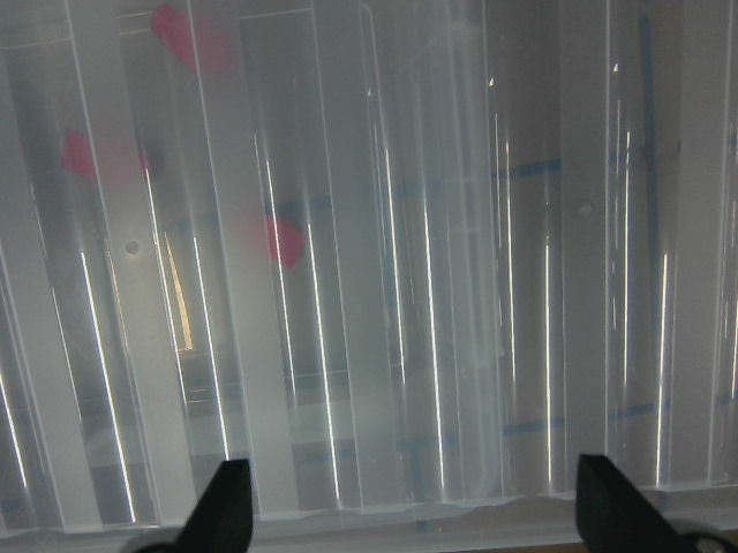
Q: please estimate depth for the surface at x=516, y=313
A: The depth is 0.300 m.
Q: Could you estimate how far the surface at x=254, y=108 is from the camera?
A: I'd estimate 0.278 m.
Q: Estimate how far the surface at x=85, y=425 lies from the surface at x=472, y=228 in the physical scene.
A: About 0.253 m apart.
